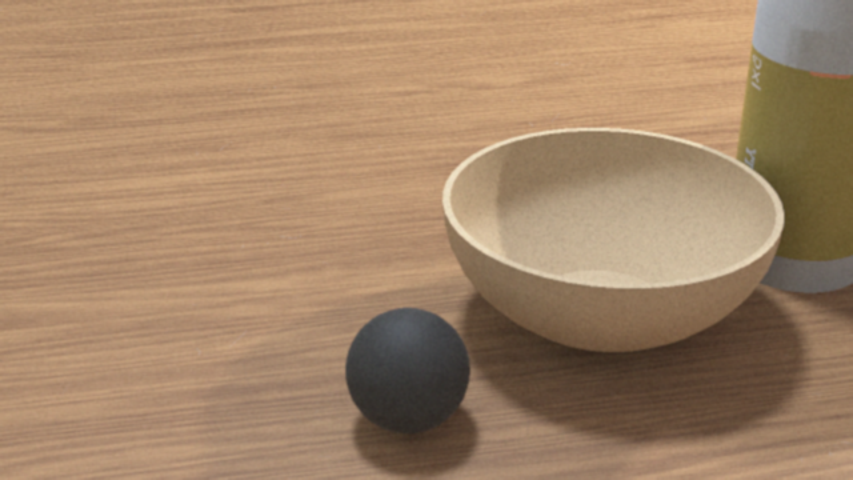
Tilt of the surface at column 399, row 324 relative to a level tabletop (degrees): 10°
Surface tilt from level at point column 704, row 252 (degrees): 47°
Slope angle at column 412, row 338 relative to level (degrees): 24°
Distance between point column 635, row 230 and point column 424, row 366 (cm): 15.2 cm
